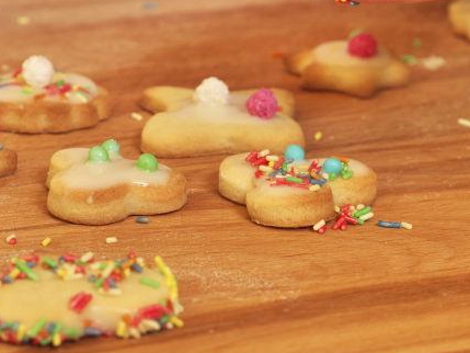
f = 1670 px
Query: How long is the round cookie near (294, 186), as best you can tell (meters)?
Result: About 0.045 m
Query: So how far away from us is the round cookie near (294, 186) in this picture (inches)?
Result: About 18.8 in
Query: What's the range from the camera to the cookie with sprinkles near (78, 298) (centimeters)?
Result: About 42.7 cm
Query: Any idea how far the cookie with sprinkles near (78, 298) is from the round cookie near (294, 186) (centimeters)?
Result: About 8.2 cm
